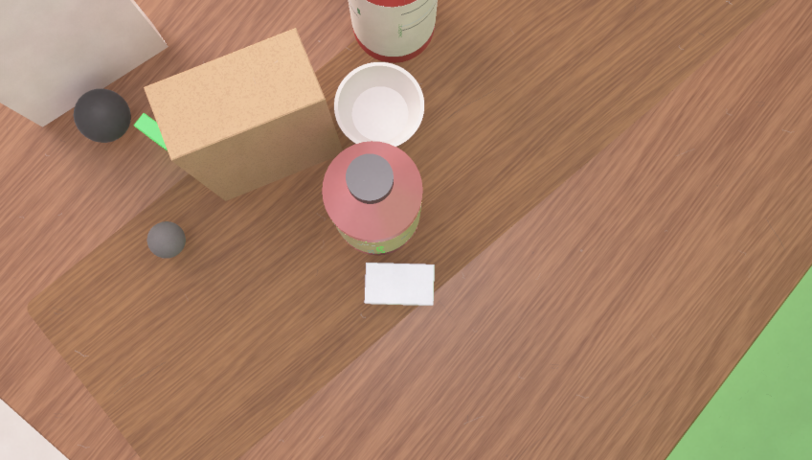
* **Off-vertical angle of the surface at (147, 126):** 90°
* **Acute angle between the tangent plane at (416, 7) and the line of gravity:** 0°
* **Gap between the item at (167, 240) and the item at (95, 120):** 3 in
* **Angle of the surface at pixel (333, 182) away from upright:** 37°
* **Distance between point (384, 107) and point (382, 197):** 7 in
